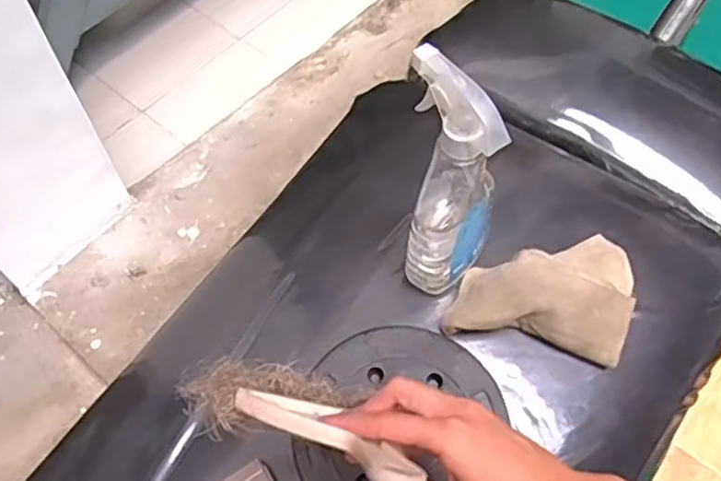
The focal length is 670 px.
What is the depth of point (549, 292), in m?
0.573
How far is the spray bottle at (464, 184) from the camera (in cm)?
54.2
